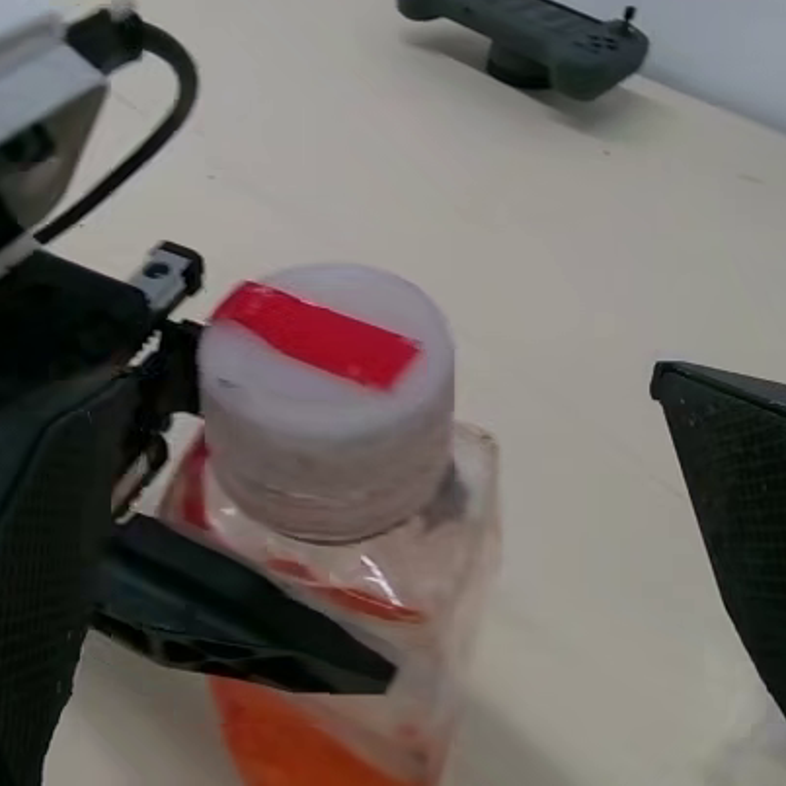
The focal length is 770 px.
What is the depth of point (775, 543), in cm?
7.6
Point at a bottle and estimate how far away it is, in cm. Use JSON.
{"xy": [332, 472], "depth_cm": 11.0}
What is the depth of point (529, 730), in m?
0.240
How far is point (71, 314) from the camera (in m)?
0.153
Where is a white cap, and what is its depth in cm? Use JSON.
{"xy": [326, 406], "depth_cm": 10.8}
